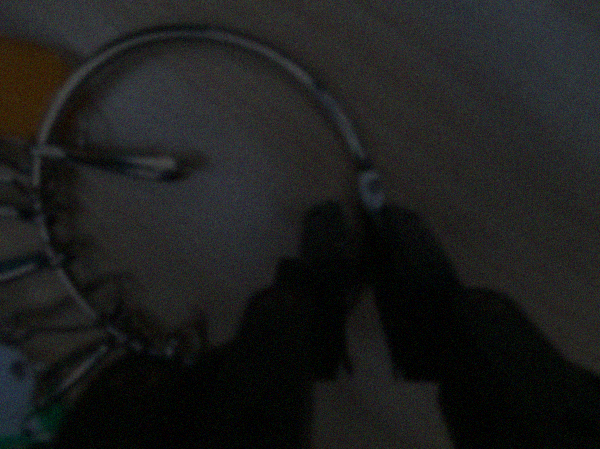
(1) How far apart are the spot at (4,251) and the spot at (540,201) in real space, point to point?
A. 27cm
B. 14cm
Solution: B
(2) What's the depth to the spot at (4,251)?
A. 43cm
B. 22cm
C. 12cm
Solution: C
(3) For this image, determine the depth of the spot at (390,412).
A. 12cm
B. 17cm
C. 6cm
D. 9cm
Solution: A
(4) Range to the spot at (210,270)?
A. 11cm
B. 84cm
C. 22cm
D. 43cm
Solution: A
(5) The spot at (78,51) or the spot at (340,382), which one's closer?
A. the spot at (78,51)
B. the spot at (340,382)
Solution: A
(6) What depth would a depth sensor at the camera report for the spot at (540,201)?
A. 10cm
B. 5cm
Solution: A
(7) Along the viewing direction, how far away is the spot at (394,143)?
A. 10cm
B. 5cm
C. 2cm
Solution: A
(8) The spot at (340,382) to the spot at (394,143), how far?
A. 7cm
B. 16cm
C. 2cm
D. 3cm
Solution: A
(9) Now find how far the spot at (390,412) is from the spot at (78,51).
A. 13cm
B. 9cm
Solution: A
